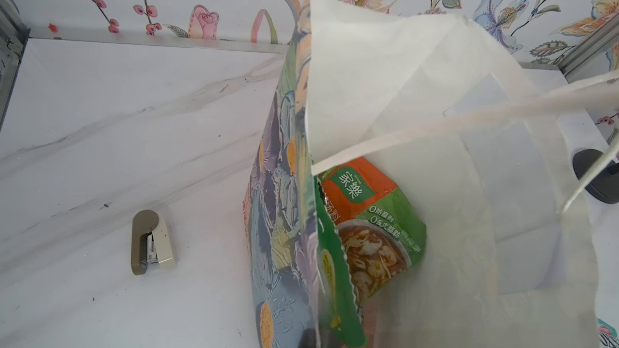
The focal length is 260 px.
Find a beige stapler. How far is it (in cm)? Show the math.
Location: (152, 249)
Edges: (142, 210), (153, 263)
Size in pixels = sqrt((153 - 142)**2 + (263 - 210)**2) = 54 px
Physical size ~ 5.9 cm
Depth = focal length * physical size / size in pixels = 260 * 5.9 / 54 = 28.4 cm
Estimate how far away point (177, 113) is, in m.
0.39
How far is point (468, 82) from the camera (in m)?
0.17
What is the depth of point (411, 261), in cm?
24.7
